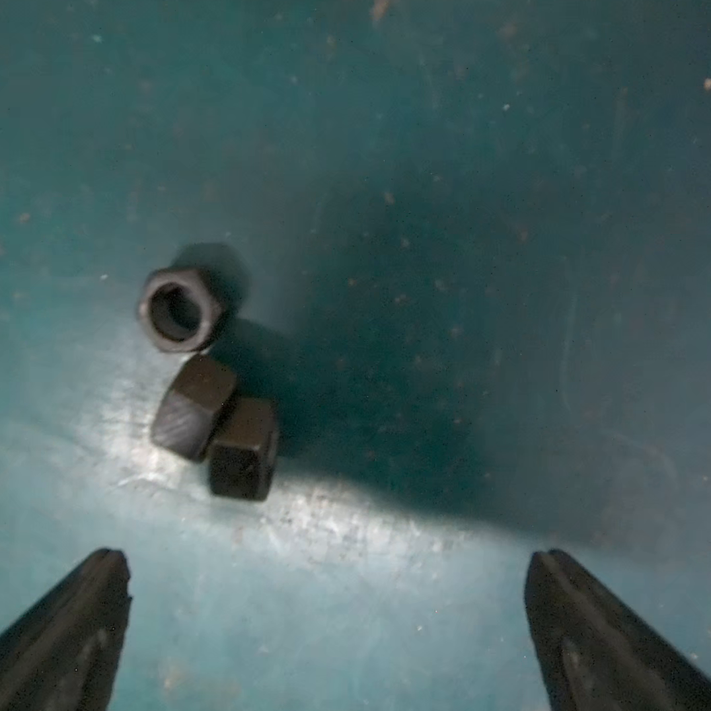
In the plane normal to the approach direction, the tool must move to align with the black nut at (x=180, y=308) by 33 mm to the left and 44 mm up.
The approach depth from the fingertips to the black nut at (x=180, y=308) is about 35 mm.
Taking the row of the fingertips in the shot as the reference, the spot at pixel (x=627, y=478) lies above it.
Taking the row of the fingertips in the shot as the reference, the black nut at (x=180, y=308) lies above it.
